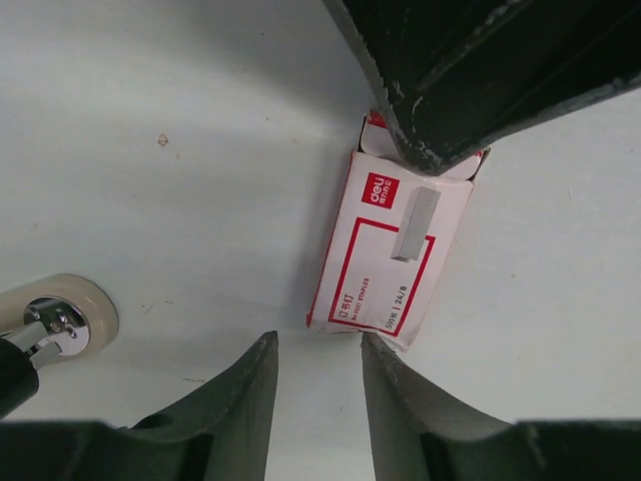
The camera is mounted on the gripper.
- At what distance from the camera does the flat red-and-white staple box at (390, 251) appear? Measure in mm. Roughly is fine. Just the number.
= 128
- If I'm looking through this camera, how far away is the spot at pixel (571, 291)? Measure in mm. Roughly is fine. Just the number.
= 138
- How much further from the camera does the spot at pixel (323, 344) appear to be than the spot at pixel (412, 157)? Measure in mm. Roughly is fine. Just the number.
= 69
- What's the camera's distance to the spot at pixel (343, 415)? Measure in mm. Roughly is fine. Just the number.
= 177
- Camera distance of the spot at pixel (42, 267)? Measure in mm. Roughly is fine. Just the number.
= 161
